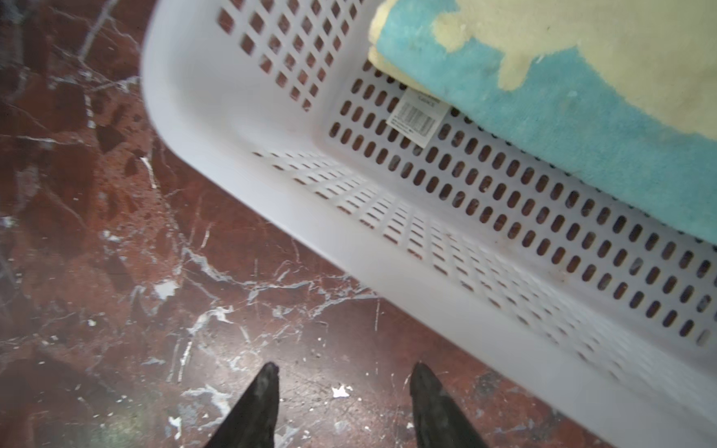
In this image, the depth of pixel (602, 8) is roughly 153 mm.
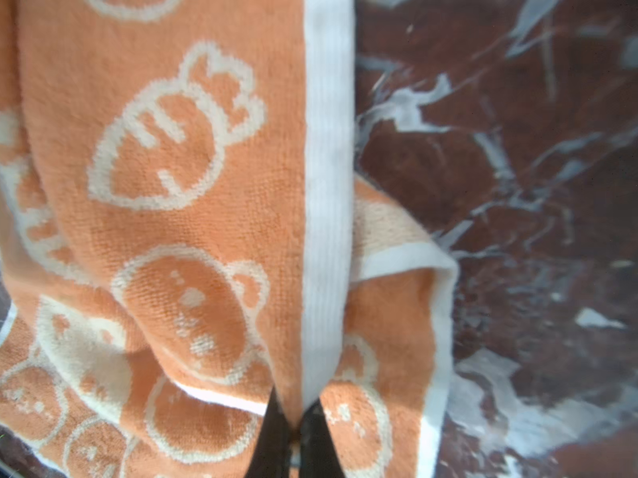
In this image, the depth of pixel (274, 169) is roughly 75 mm.
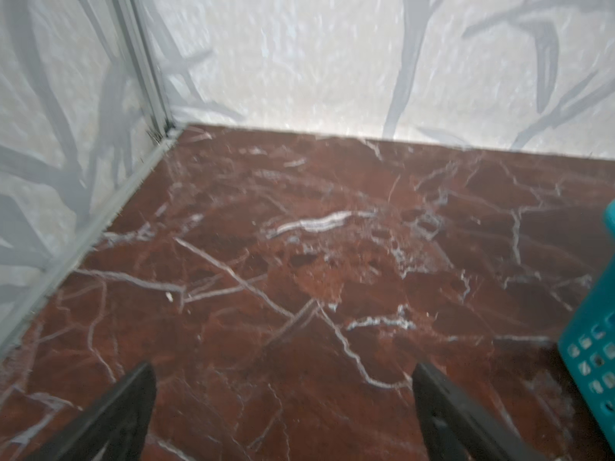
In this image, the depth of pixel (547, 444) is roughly 175 mm.
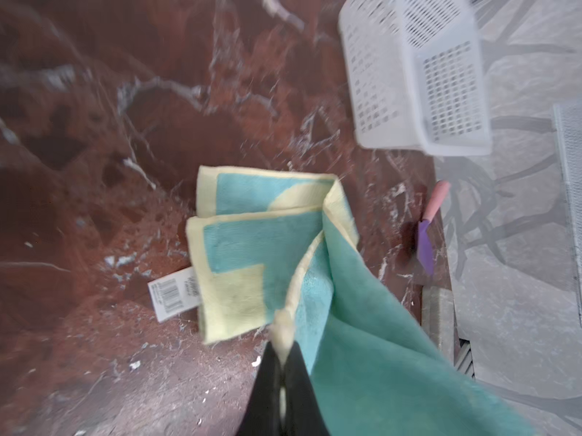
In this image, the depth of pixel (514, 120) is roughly 512 mm.
